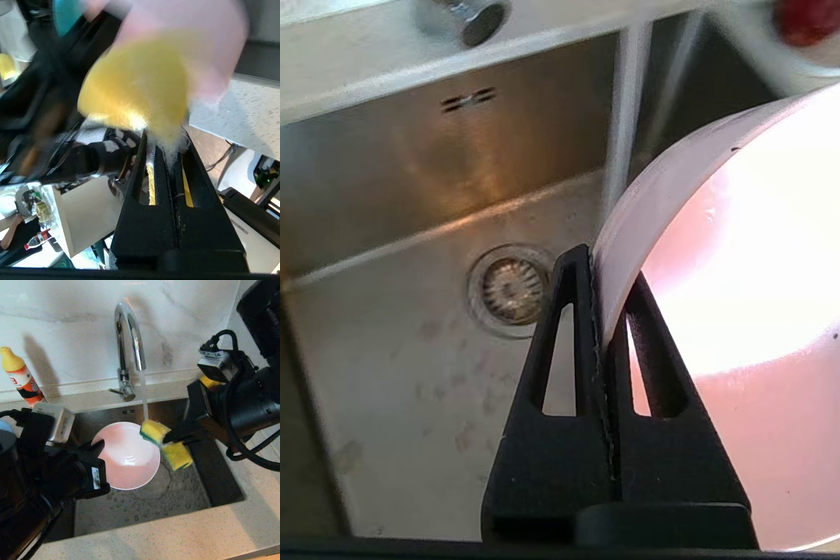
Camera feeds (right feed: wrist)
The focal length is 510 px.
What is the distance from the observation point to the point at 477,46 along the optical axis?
42.0 centimetres

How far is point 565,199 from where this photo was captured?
2.029ft

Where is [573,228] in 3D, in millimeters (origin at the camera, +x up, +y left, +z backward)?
(62, -15, -603)

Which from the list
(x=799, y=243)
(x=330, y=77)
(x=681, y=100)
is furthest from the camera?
(x=681, y=100)

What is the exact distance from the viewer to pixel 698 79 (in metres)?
0.538

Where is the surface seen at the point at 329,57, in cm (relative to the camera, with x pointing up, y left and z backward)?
(18.1, 18.8, -40.0)

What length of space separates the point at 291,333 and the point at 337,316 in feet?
0.157

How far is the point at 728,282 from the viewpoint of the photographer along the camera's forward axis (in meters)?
0.188

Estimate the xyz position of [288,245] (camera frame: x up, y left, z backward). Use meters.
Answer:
(0.034, 0.270, -0.486)

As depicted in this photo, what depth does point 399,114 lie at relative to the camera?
42.8 centimetres

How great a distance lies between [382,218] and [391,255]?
0.181 ft

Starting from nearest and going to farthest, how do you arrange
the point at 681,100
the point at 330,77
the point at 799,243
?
the point at 799,243 → the point at 330,77 → the point at 681,100

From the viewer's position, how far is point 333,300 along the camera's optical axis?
531mm

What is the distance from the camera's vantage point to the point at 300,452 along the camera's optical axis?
1.329 feet

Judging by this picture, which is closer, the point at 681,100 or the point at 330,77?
the point at 330,77

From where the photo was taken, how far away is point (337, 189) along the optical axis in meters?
0.460

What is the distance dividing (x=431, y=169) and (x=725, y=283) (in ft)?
1.253

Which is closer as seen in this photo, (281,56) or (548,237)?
(281,56)

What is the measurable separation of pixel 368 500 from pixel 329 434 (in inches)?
2.89

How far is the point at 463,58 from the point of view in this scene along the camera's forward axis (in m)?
0.416

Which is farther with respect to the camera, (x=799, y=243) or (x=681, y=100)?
(x=681, y=100)

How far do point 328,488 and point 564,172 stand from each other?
0.420 meters

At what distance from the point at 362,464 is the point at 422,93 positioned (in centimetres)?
34.5
